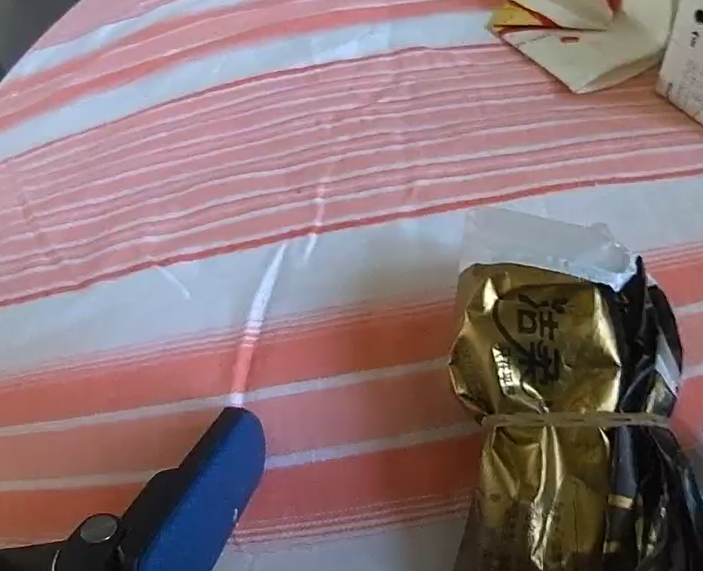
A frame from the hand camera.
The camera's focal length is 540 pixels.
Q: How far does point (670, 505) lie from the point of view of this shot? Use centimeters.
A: About 7.6 centimeters from the camera.
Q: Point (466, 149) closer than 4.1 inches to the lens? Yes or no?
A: no
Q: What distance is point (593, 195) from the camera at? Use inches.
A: Roughly 5.8 inches from the viewpoint.
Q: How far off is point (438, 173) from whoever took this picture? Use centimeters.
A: I'd say 16.2 centimeters.
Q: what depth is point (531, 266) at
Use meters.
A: 0.096 meters from the camera.
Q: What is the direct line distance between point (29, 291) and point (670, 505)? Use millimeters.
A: My estimate is 199 millimeters.
